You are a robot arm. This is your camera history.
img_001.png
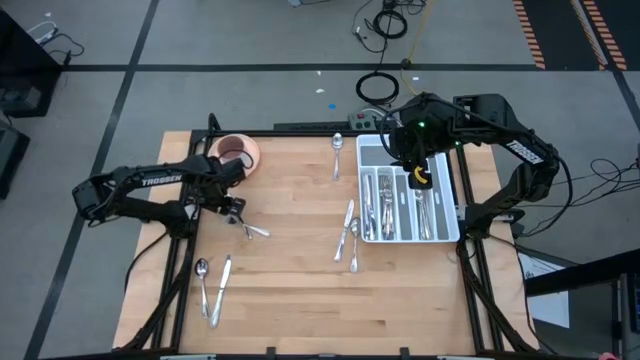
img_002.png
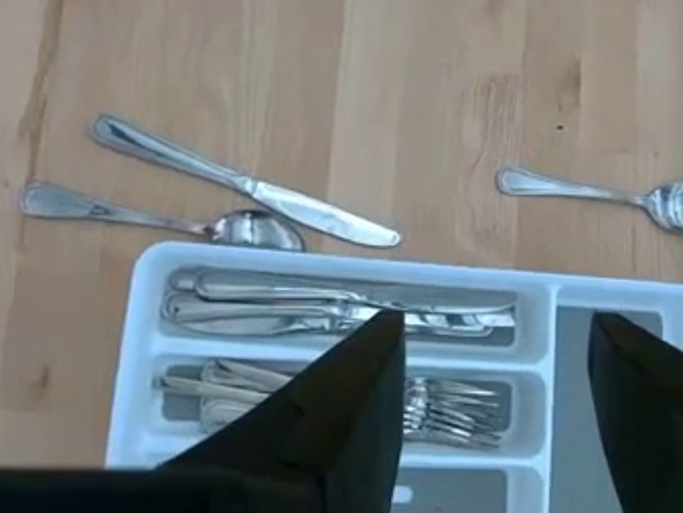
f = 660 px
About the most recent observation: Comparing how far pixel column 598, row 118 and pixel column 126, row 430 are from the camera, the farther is pixel column 598, row 118.
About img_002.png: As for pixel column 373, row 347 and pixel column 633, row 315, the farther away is pixel column 633, row 315.
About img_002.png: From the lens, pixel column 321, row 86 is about 47.0 cm away.
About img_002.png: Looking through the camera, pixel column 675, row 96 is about 49.2 cm away.
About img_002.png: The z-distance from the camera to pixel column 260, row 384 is 43.7 cm.
